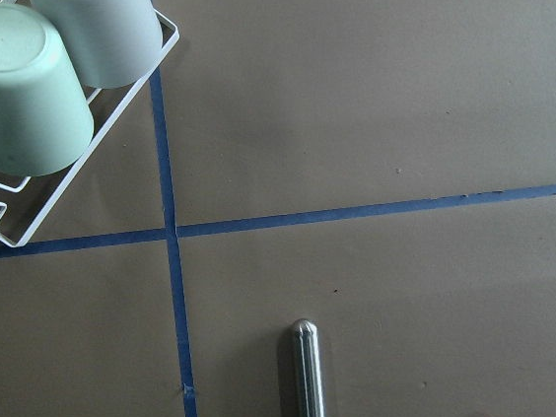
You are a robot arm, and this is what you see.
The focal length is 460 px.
Q1. From the camera, how far is the spot at pixel (119, 407)? Give it in cm. No need to be exact. Tell me briefly.
A1. 37 cm from the camera.

Q2. How far does the camera sit from the spot at pixel (514, 14)? Give it in cm. No need to be exact. Tell me briefly.
A2. 44 cm.

Q3. Depth of the spot at pixel (231, 316) from the viewer? Give it in cm. No need to be exact. Tell me briefly.
A3. Its depth is about 39 cm.

Q4. What depth would a depth sensor at the camera report for the spot at pixel (277, 6)? Give it in cm. No need to be exact. Tell me briefly.
A4. I'd say 41 cm.

Q5. How far would I have to move to get from the spot at pixel (339, 42) to the spot at pixel (514, 14) in a straight line? Give it in cm. No need to be exact. Tell me briefly.
A5. I'd say 17 cm.

Q6. distance from camera to the spot at pixel (339, 42)? Give it in cm. No need to be exact. Tell me briefly.
A6. That's 41 cm.

Q7. Please compute the straight-line distance between the spot at pixel (286, 67) and the spot at pixel (277, 6). Give it in cm. No need to be exact. Tell me briefly.
A7. Around 6 cm.

